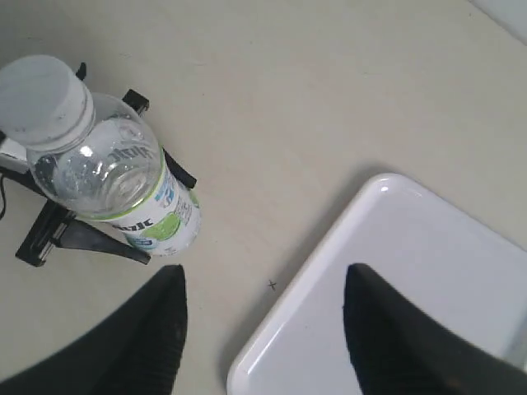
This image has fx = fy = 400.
Q1. how far forward must the claw go to be level with the white tray at pixel (429,247)
Report lengths in cm. Digits only.
A1. 23.7

Q2. Can you see if the white tray at pixel (429,247) is left of the fingertips? (Y/N)
A2. N.

